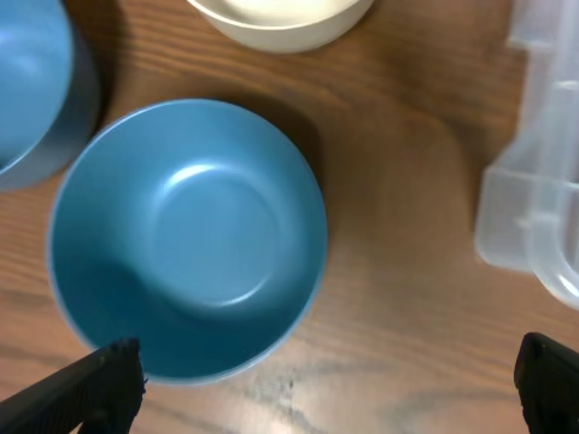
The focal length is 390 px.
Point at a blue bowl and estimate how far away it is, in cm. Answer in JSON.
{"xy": [188, 234], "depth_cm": 29.2}
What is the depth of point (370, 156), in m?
0.296
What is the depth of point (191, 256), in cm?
29.0
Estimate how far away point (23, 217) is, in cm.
30.5
